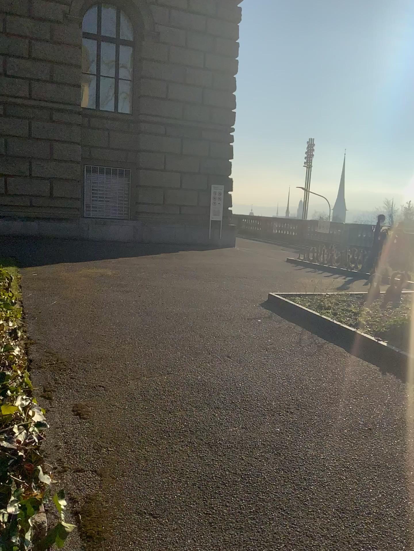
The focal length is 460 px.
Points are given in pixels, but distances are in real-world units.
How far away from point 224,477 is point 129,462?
1.64ft

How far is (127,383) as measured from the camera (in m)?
3.33

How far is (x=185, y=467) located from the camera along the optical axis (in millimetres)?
2385

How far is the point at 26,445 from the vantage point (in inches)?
36.0

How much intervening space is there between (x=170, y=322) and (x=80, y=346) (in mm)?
1190

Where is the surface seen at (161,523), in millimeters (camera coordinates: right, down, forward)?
(-195, 1113, 2006)

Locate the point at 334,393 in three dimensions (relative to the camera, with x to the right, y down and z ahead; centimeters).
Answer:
(96, 93, 343)

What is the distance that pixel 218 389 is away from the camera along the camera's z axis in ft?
11.0

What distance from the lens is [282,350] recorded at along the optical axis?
4305mm

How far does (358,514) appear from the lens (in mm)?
2123

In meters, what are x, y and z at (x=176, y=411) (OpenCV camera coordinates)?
(-0.19, 0.92, 2.97)

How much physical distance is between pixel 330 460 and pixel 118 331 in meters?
2.54

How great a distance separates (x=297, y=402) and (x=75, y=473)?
1.61 meters

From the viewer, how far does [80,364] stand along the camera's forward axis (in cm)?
361

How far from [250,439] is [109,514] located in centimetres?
96

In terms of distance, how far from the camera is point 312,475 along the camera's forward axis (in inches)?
94.0

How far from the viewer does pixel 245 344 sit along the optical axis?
14.5 ft
